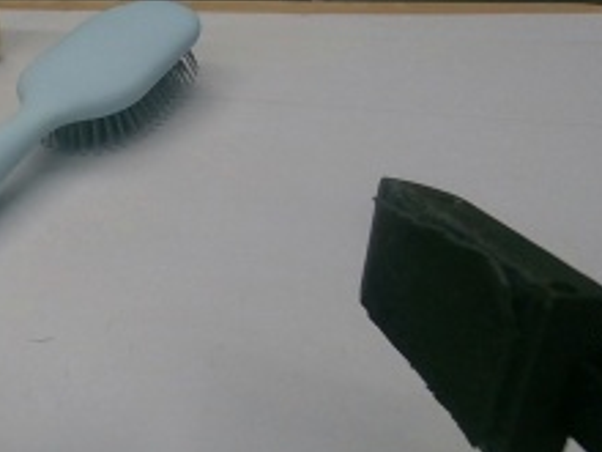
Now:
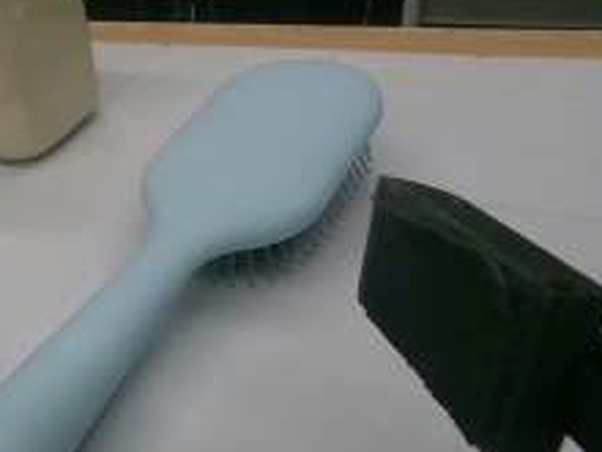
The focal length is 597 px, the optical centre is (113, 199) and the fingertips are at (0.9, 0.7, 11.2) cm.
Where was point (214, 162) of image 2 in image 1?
[69, 63]
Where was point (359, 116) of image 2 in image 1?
[181, 32]
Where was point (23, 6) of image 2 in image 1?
out of view
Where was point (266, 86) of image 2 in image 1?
[118, 15]
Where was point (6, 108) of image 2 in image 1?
out of view
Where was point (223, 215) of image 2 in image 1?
[68, 93]
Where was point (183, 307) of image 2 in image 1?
[43, 169]
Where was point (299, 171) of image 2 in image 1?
[128, 64]
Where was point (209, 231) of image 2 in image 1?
[58, 104]
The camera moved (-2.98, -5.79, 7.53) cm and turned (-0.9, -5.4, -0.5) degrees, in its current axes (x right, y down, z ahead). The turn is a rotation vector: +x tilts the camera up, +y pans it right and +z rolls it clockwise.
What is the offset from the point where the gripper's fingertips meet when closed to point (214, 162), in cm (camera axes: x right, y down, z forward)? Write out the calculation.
Match in image 1: (69, 63)
Lens distortion: small
With the camera's turn undone = (69, 63) rotated by (0.9, 5.4, 0.5) degrees = (127, 53)
Parallax in y = 53 - 162 = -109 px
Pixels from centre = 53 - 199 = -146 px
Depth = (focal length * move down - pixels from centre * move ahead) / parallax = (597 * (-5.79) - (-146) * 7.53) / (-109) = (-3456.63 - (-1099.38)) / (-109) = -2357.25 / (-109) = 21.6 cm
Right of the camera = (x - centre x) * depth / focal length = (214 - 113) * 21.6 / 597 = 3.7 cm
Down from the camera = (y - centre y) * depth / focal length = (162 - 199) * 21.6 / 597 = -1.3 cm
Offset = (right, down, depth) - fingertips = (3.7, -1.3, 21.6) - (0.9, 0.7, 11.2) = (2.8, -2.0, 10.4) cm
Between the fingers? no
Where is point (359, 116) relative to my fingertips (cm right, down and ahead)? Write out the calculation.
Match in image 1: (181, 32)
Lens distortion: small
With the camera's turn undone = (181, 32) rotated by (0.9, 5.4, 0.5) degrees = (241, 20)
Parallax in x = 241 - 359 = -118 px
Pixels from centre = 241 - 113 = 128 px
Depth = (focal length * move right - pixels from centre * move ahead) / parallax = (597 * (-2.98) - 128 * 7.53) / (-118) = (-1779.06 - 963.84) / (-118) = -2742.9 / (-118) = 23.2 cm
Right of the camera = (x - centre x) * depth / focal length = (359 - 113) * 23.2 / 597 = 9.6 cm
Down from the camera = (y - centre y) * depth / focal length = (116 - 199) * 23.2 / 597 = -3.2 cm
Offset = (right, down, depth) - fingertips = (9.6, -3.2, 23.2) - (0.9, 0.7, 11.2) = (8.7, -3.9, 12.0) cm
Between the fingers? no
